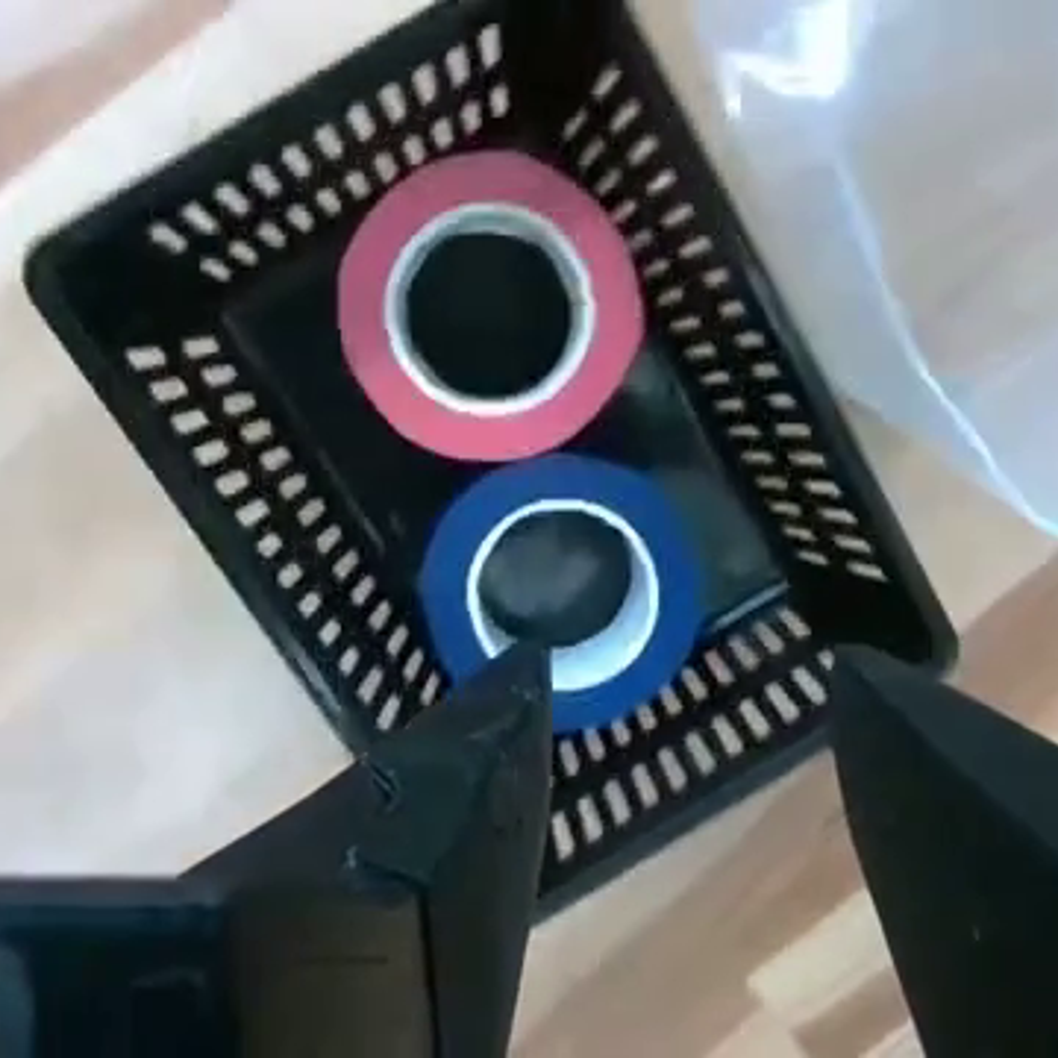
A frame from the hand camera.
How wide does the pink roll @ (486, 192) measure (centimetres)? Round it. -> That'd be about 6 centimetres.
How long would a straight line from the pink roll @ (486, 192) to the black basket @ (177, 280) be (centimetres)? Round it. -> I'd say 6 centimetres.
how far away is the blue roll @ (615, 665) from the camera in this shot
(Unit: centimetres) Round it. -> Roughly 22 centimetres from the viewpoint.
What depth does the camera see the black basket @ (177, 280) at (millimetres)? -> About 186 millimetres from the camera.
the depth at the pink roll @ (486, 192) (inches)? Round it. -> The camera is 7 inches from the pink roll @ (486, 192).
